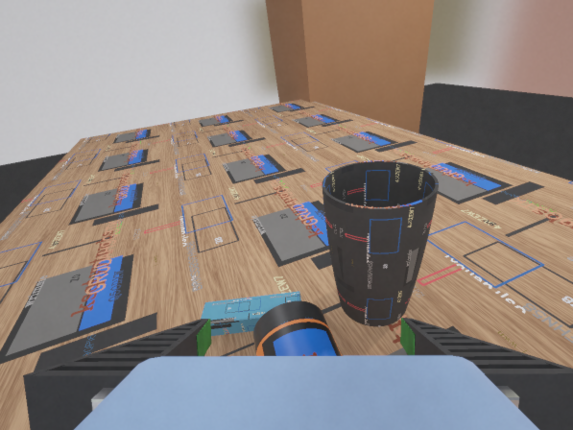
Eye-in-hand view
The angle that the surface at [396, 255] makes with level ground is 87°.
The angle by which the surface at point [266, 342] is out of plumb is 47°.
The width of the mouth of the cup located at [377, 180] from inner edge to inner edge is 0.073m.
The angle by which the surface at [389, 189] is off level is 88°.
